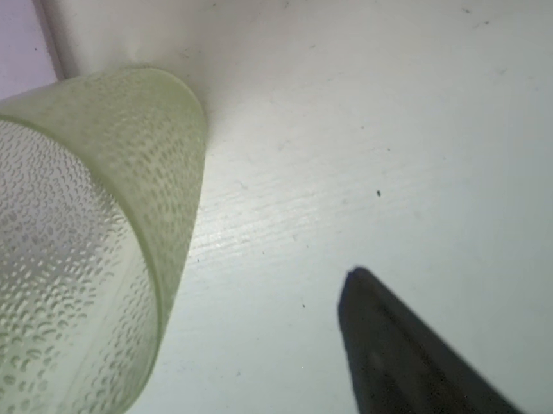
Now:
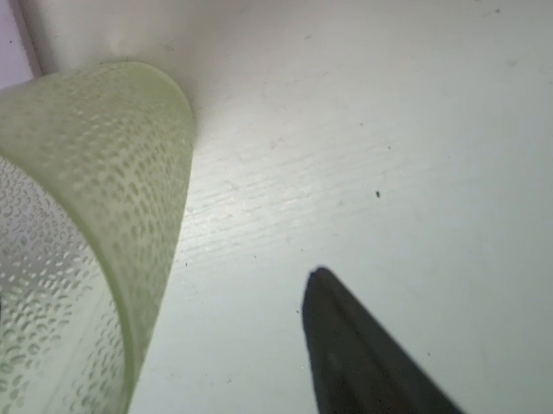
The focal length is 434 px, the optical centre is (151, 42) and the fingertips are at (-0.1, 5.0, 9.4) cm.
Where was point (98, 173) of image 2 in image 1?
[129, 157]
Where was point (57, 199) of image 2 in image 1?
[94, 179]
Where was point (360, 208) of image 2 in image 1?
[362, 206]
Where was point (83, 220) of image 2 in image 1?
[120, 192]
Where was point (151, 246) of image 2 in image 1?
[173, 223]
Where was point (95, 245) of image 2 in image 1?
[130, 214]
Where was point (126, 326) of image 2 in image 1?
[155, 284]
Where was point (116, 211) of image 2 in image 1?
[145, 189]
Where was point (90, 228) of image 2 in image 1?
[126, 200]
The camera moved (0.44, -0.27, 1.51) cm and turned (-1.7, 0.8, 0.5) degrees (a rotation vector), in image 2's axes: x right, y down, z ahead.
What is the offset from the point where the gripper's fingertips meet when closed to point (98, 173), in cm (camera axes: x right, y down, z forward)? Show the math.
In image 1: (129, 157)
Lens distortion: small
Without the rotation = (129, 157) rotated by (1.7, -0.8, -0.5) degrees = (124, 144)
Parallax in y = 144 − 173 = -29 px
Pixels from centre = 144 − 42 = 102 px
Depth = (focal length × move down − pixels from centre × move ahead) / parallax = (434 × (-0.27) − 102 × 1.51) / (-29) = (-117.18 − 154.02) / (-29) = -271.2 / (-29) = 9.4 cm
Right of the camera = (x − centre x) × depth / focal length = (98 − 151) × 9.4 / 434 = -1.1 cm
Down from the camera = (y − centre y) × depth / focal length = (173 − 42) × 9.4 / 434 = 2.8 cm
From the fingertips = (right, down, depth) − fingertips = (-1.1, 2.8, 9.4) − (-0.1, 5.0, 9.4) = (-1.0, -2.2, 0.0) cm
Between the fingers? no
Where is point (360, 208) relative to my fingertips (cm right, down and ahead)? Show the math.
In image 1: (362, 206)
Lens distortion: small
Without the rotation = (362, 206) rotated by (1.7, -0.8, -0.5) degrees = (354, 189)
Parallax in y = 189 − 208 = -19 px
Pixels from centre = 189 − 42 = 147 px
Depth = (focal length × move down − pixels from centre × move ahead) / parallax = (434 × (-0.27) − 147 × 1.51) / (-19) = (-117.18 − 221.97) / (-19) = -339.15 / (-19) = 17.8 cm
Right of the camera ≈ 8.6 cm
Down from the camera ≈ 6.4 cm
From the fingertips = (right, down, depth) − fingertips = (8.6, 6.4, 17.8) − (-0.1, 5.0, 9.4) = (8.7, 1.4, 8.4) cm
Between the fingers? no
